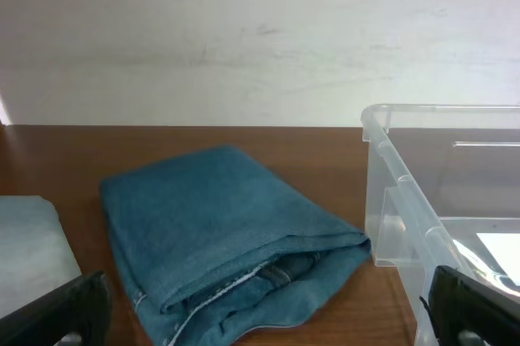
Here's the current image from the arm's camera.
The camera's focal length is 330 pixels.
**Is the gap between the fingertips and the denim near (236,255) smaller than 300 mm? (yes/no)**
yes

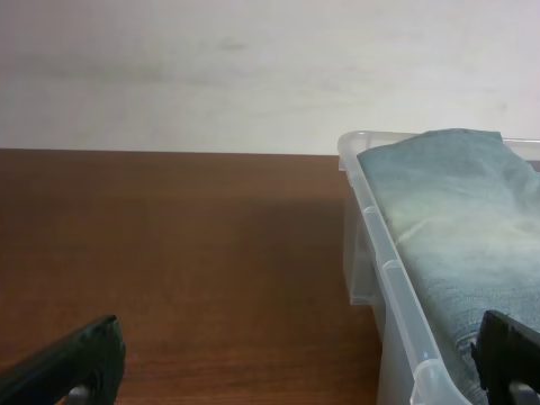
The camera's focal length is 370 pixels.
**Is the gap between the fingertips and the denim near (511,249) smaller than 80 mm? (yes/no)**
no

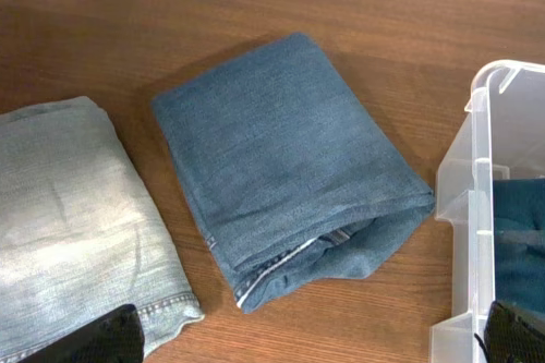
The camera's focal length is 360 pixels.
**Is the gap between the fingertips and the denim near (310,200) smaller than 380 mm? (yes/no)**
yes

